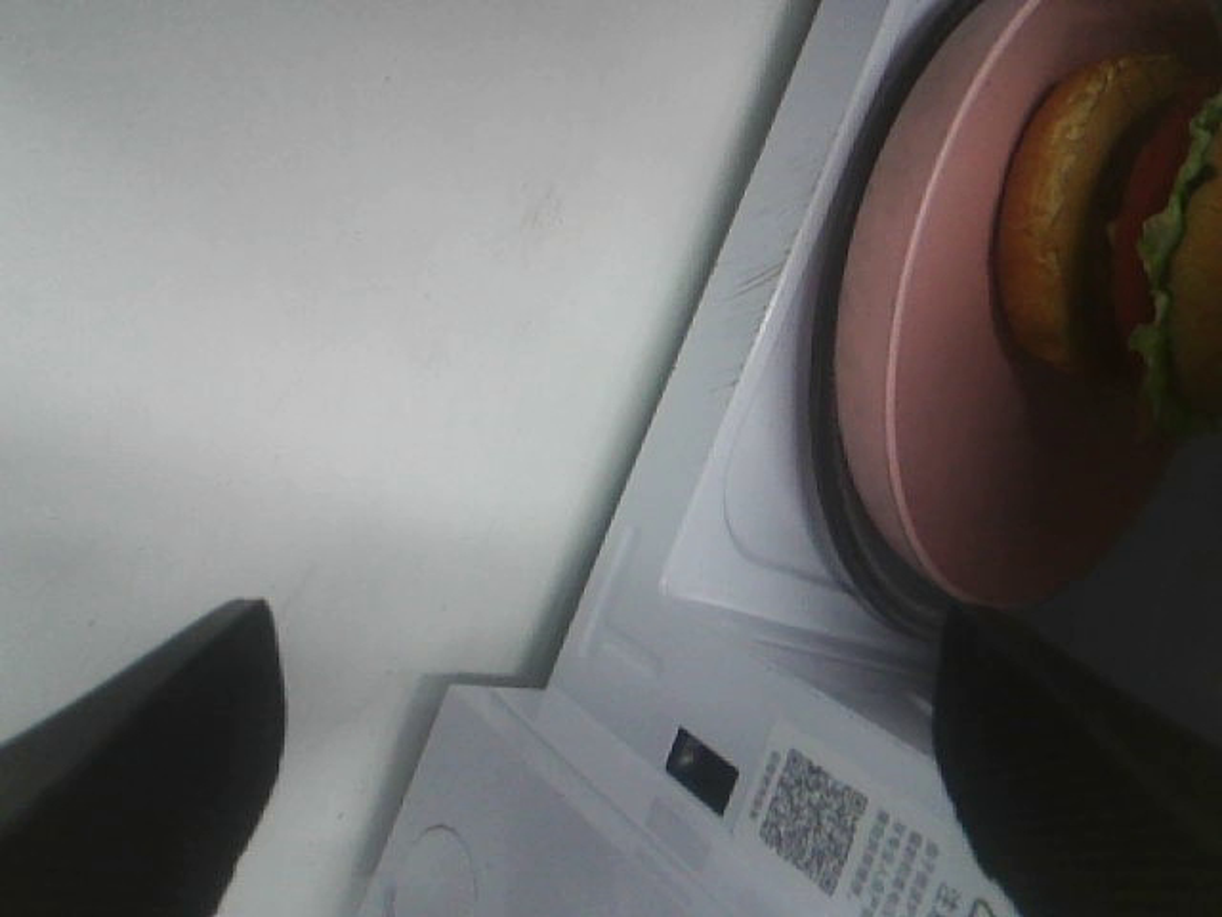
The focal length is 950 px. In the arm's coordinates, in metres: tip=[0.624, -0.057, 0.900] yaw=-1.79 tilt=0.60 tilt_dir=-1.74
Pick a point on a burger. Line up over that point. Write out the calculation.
Burger: at (1108, 211)
Where the gripper would land: (262, 384)
Error right in the image ≈ 0.244 m
Error up in the image ≈ 0.034 m
Image right, in the arm's axes = (cos(yaw), sin(yaw)) = (cos(-1.79), sin(-1.79)) = (-0.217, -0.976)
Image up, in the arm's axes = (-sin(yaw), cos(yaw)) = (0.976, -0.217)
Move = error right × image right + error up × image up = 0.244 × (-0.217, -0.976) + 0.034 × (0.976, -0.217) = (-0.020, -0.246) m
New position = tip + move = (0.624, -0.057) + (-0.020, -0.246) = (0.604, -0.303) m
Distance to move = √((-0.020)² + (-0.246)²) = 0.247 m
Lined up to begin with (within 0.02 m)? 0.247 ≥ 0.02, so no
